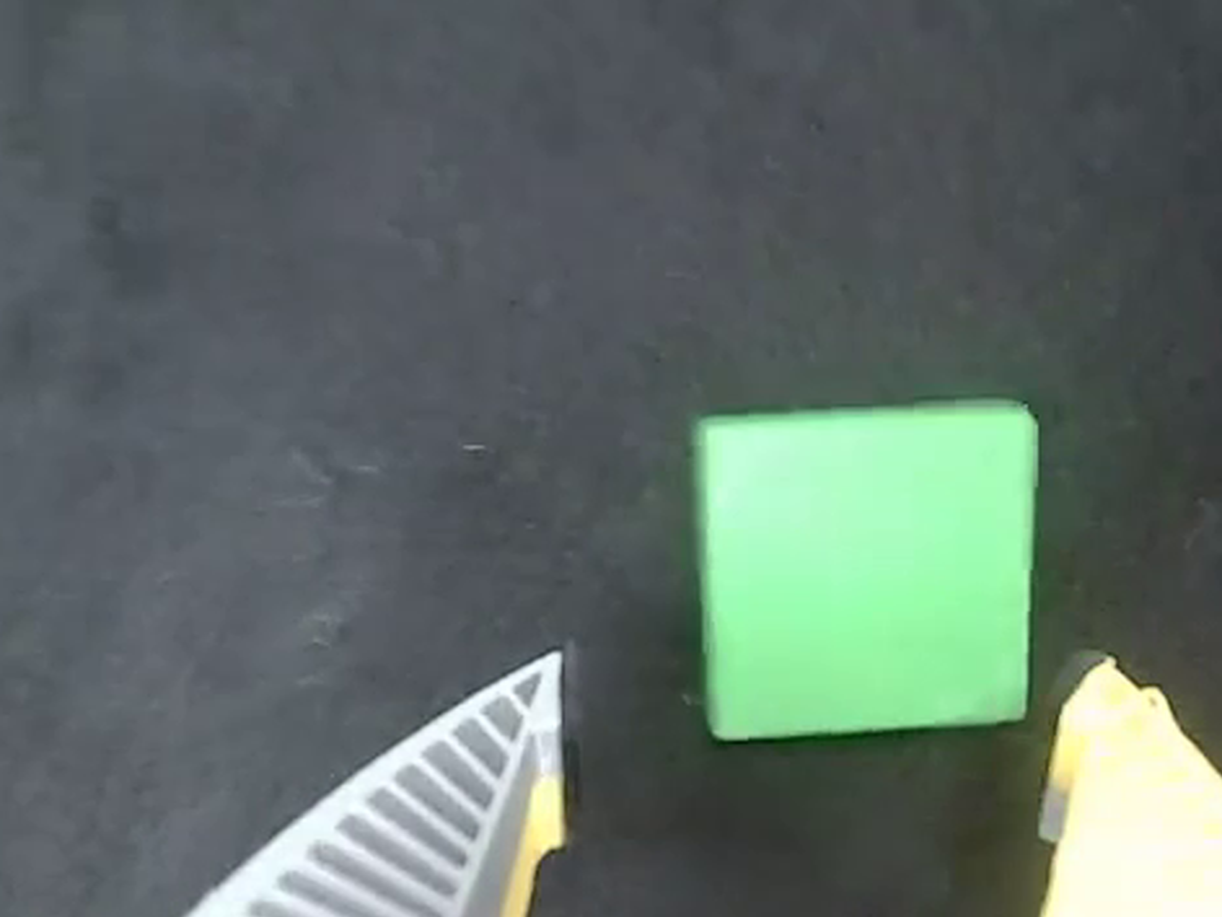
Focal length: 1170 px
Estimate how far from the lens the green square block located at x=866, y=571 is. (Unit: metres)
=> Along the camera's viewing axis, the green square block located at x=866, y=571 is 0.133 metres out.
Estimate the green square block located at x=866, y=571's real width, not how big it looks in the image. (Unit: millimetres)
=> The width of the green square block located at x=866, y=571 is 38 millimetres.
